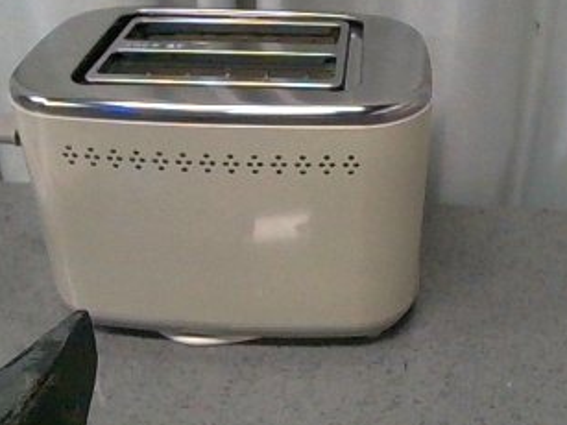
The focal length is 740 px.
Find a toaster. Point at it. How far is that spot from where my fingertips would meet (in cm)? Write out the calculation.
Where the fingertips would meet: pixel (380, 331), depth ≈ 10.0 cm
Toaster: pixel (229, 161), depth ≈ 41.1 cm
Ahead = object depth - fingertip depth = 41.1 - 10.0 = 31.1 cm
Right of the fingertips ≈ -5.9 cm
Down from the fingertips ≈ -2.5 cm
Straight-line distance = √(ahead² + right² + down²) = √(31.1² + (-5.9)² + (-2.5)²) = 31.8 cm
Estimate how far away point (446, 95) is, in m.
0.616
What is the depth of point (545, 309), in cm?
52.5
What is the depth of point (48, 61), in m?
0.444
